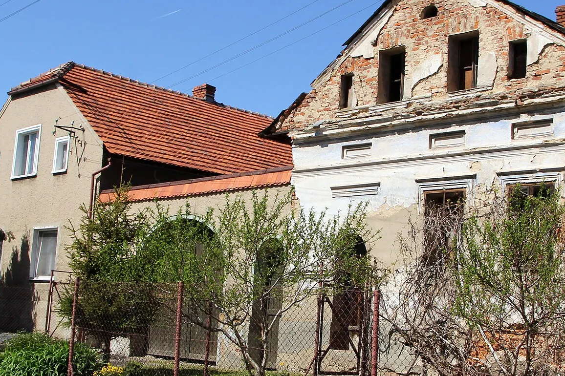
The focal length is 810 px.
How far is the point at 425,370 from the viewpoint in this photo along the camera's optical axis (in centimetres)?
1356

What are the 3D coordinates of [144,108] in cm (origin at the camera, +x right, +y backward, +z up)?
(-414, -2463, 240)

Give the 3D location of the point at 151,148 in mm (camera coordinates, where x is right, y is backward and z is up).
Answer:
(-3592, -22494, 1100)

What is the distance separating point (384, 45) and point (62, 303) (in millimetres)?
7818

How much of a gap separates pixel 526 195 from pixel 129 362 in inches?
305

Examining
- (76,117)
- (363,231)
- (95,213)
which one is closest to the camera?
(363,231)

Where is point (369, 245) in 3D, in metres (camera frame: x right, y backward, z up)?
(1.62, -14.97, -1.08)

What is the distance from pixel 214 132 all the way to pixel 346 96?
10.1m

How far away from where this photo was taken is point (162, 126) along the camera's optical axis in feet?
79.0

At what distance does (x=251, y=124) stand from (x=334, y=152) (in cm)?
1212

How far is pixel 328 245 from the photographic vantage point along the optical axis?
1274 centimetres

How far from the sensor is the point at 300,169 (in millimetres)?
16470

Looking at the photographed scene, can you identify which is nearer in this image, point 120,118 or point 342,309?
point 342,309

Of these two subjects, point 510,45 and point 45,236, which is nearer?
point 510,45

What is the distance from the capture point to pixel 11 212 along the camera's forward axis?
2487cm

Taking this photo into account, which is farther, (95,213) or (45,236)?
(45,236)

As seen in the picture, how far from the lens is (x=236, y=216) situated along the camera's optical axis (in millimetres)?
12392

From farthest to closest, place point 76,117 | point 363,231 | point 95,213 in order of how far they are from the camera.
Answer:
1. point 76,117
2. point 95,213
3. point 363,231

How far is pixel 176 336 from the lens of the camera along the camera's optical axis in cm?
971

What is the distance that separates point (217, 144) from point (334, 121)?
946cm

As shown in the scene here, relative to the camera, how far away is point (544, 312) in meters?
8.10

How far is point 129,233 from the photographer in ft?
56.0

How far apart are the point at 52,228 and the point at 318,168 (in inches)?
391
